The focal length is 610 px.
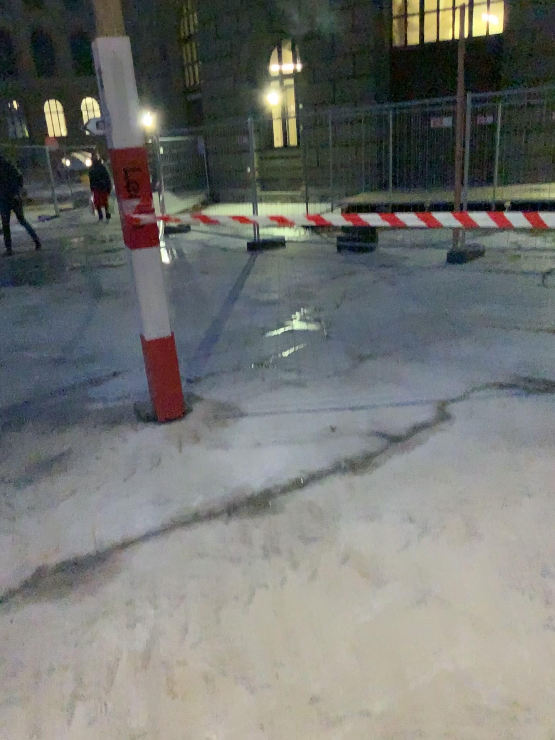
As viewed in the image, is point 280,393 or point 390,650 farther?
point 280,393

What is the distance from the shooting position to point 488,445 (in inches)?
123

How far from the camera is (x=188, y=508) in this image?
8.84 ft

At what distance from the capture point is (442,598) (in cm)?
211

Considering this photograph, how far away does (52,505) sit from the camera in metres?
2.79

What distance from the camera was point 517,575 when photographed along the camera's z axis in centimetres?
219

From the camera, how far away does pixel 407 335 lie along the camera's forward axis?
500 centimetres

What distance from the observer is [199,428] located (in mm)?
3518

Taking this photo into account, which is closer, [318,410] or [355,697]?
[355,697]

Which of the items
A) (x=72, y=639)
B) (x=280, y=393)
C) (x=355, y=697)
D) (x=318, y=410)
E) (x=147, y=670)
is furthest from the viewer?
(x=280, y=393)

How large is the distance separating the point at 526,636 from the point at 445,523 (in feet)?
2.04

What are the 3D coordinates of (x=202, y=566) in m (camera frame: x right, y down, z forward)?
(-0.28, 0.78, 2.34)

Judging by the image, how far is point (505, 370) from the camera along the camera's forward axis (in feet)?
13.6

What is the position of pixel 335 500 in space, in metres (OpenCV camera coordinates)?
(0.26, 0.61, 2.73)

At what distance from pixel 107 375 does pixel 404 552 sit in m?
2.69

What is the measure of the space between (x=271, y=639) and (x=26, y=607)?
2.94 feet

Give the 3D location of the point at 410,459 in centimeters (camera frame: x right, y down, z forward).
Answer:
(67, 49, 305)

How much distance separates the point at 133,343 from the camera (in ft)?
16.3

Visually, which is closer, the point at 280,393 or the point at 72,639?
the point at 72,639

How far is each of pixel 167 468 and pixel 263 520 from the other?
68 centimetres

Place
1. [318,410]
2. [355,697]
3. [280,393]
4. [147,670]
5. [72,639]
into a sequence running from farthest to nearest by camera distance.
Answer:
[280,393] > [318,410] > [72,639] > [147,670] > [355,697]

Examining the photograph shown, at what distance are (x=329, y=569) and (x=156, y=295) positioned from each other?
1817 mm

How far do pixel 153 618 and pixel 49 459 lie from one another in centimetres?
142
